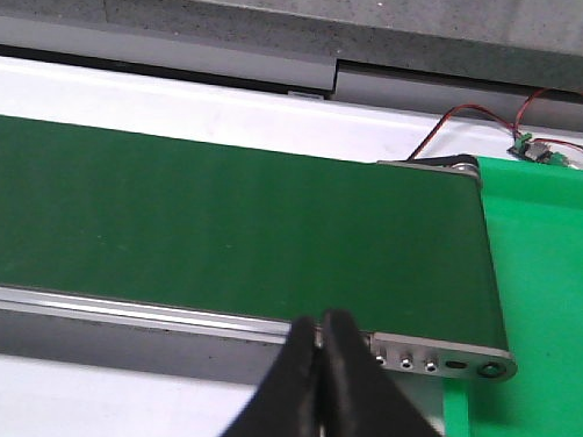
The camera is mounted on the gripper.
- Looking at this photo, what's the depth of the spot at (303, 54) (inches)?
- 21.7 inches
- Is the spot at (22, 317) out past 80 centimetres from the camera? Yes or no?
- no
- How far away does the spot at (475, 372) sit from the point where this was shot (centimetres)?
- 31.2 centimetres
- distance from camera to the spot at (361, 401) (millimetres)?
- 80 millimetres
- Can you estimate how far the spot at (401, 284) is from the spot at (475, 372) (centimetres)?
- 6.2 centimetres
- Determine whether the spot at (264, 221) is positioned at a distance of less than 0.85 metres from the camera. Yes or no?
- yes
